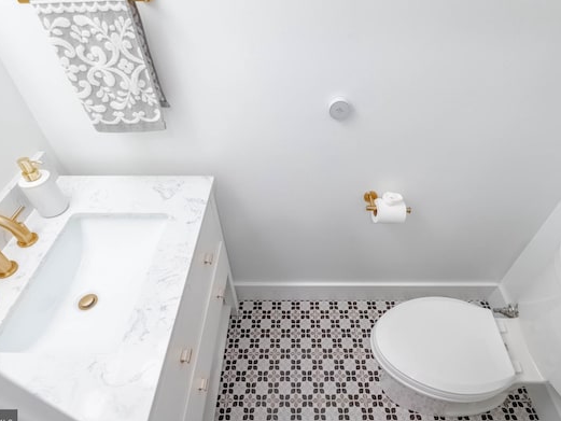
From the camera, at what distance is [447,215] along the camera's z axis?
1365mm

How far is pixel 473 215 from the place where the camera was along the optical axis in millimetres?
1362

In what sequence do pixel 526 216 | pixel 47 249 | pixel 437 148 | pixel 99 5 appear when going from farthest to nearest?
1. pixel 526 216
2. pixel 437 148
3. pixel 47 249
4. pixel 99 5

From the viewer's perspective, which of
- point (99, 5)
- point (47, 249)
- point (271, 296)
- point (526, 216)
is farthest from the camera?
point (271, 296)

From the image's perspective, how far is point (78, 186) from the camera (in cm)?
115

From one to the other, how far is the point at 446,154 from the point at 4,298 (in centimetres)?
136

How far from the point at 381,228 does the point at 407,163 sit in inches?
13.6

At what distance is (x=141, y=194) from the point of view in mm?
1120

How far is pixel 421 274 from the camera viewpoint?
1.65 m

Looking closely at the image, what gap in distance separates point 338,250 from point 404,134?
0.62m

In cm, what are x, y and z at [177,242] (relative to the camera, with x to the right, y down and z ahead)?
(-29, 9, 97)

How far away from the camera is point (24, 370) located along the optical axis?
0.72m

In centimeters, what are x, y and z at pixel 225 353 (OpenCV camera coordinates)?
(-26, 68, 162)

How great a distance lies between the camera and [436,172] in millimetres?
1214

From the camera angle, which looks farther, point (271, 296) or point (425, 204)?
point (271, 296)

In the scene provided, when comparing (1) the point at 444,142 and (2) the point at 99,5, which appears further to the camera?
(1) the point at 444,142

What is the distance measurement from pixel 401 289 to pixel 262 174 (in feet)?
3.24

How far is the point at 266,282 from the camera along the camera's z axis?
171 centimetres

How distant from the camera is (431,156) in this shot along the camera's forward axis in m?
1.17

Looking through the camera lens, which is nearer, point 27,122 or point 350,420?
point 27,122

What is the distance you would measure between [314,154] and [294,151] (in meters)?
0.07

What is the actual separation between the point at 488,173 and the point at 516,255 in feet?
1.84

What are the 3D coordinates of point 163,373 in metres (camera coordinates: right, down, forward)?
(-0.26, 0.36, 0.75)
